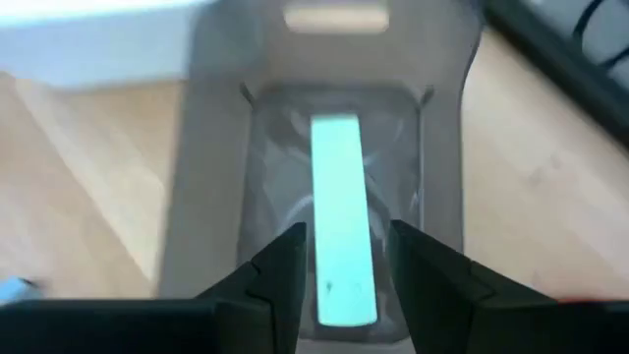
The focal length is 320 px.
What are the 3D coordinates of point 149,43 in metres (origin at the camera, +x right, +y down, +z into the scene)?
(-0.102, -0.083, 0.193)

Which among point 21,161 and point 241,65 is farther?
point 21,161

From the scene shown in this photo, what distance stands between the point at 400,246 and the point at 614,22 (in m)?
0.261

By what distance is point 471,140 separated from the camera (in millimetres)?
219

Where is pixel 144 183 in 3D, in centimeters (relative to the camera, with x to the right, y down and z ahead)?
(-12.4, 0.3, 22.8)

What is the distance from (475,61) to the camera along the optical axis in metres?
0.230

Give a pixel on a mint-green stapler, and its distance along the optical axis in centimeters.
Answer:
[342,211], 16.5 centimeters

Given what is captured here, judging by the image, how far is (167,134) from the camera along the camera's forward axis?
23.4cm

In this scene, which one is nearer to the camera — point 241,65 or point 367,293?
point 367,293

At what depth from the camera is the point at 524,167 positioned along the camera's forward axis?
0.213m

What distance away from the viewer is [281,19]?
6.90 inches

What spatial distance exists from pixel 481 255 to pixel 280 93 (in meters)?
0.177

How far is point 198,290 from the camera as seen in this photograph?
0.160 metres

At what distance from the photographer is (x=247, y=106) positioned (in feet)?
0.744

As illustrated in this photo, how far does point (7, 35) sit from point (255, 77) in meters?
0.136

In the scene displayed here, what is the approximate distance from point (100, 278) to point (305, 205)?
15.0 centimetres

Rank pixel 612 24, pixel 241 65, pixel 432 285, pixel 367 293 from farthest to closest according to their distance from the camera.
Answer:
1. pixel 612 24
2. pixel 241 65
3. pixel 367 293
4. pixel 432 285

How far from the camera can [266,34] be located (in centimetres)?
18.5
